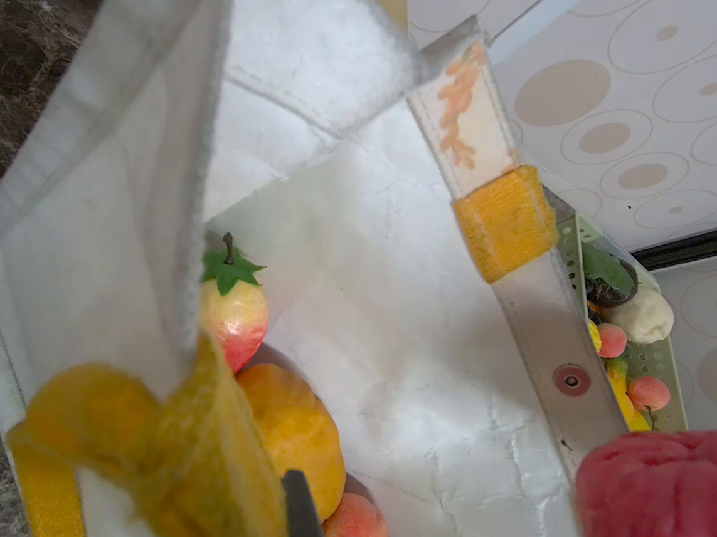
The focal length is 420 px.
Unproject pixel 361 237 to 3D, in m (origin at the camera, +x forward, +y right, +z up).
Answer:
(0.213, -0.001, 0.015)

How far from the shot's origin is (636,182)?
767 mm

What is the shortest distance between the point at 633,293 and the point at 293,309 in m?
0.53

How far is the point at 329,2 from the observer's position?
0.300 ft

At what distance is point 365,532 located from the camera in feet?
0.82

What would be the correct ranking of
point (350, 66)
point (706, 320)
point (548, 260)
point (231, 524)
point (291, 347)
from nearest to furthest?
point (231, 524)
point (350, 66)
point (548, 260)
point (291, 347)
point (706, 320)

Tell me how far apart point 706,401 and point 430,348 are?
0.79 metres

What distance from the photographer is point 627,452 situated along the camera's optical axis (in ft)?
0.50

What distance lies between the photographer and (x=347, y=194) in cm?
20.1

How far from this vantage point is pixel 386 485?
26.7 cm

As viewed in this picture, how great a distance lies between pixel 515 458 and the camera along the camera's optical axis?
9.56 inches

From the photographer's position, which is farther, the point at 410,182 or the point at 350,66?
the point at 410,182

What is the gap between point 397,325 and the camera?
0.23 m

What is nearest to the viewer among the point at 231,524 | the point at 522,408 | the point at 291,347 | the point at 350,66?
the point at 231,524

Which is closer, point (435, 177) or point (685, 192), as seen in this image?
point (435, 177)

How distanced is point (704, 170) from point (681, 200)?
0.07 metres

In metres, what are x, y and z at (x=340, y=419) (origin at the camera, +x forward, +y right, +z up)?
(0.266, -0.014, -0.088)

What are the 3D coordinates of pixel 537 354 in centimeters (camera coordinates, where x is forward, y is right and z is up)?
(22.3, 8.1, -3.8)

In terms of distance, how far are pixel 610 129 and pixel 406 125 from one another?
1.991ft

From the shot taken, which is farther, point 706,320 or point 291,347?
point 706,320

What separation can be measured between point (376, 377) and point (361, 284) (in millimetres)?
57

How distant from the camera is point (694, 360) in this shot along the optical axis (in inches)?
33.33

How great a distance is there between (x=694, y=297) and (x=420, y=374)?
0.83m
